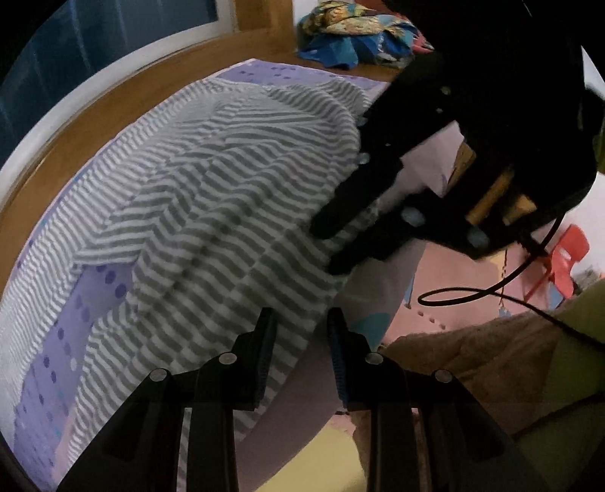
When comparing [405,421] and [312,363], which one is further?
[312,363]

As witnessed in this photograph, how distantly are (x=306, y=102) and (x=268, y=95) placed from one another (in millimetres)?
66

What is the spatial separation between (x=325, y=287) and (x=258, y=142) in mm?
149

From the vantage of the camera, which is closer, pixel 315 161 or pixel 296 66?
pixel 315 161

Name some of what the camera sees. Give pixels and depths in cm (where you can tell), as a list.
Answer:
- purple dotted bed sheet (87,299)
- red chair (567,257)
- grey-and-white striped garment (211,196): 17.3 cm

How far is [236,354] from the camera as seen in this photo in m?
0.089

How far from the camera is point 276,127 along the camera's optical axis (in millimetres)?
206

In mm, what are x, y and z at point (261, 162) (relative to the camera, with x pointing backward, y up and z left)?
(-189, 80, 35)

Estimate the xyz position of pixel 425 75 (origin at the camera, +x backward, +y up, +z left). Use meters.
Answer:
(-0.079, 0.092, -0.063)

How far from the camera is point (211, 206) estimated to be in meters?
0.168

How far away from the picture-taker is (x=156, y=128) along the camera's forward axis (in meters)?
0.239

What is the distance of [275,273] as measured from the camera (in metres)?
0.145

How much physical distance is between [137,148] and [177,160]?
0.102m

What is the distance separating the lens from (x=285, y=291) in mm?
144

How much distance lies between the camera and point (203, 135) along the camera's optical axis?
0.725 feet

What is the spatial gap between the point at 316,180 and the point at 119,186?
219 millimetres

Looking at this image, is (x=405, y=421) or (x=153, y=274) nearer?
(x=405, y=421)

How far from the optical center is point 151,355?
4.77 inches
